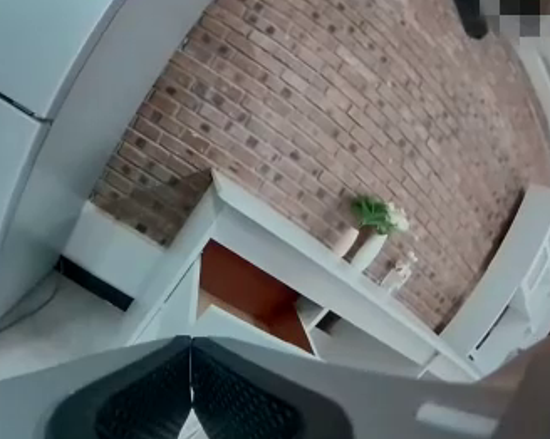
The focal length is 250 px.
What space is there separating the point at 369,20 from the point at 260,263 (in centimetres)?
113.9

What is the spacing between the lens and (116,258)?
2.903ft

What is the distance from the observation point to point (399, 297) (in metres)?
1.420

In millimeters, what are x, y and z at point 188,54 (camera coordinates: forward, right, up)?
(785, -281, 614)

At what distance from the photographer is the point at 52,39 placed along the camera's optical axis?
219 mm

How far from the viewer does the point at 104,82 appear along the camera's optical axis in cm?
39.0

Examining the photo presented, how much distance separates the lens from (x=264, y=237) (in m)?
0.474

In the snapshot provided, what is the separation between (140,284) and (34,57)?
0.929 metres

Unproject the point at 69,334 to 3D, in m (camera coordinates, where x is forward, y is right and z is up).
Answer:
(0.637, -0.678, -0.424)

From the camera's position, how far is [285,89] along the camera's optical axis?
3.054ft

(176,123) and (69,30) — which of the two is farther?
(176,123)

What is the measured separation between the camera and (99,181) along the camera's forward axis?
2.665ft

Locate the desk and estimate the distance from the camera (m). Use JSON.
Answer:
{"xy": [322, 277], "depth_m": 0.528}

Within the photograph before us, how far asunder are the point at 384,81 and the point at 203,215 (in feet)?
3.253

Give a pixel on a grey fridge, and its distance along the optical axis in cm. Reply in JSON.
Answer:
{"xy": [39, 44], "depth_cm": 21.3}

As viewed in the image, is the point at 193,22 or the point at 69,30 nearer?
the point at 69,30

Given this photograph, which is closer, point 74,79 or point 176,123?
point 74,79

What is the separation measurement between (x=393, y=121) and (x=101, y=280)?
1.450 m

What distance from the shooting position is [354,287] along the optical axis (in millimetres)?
484
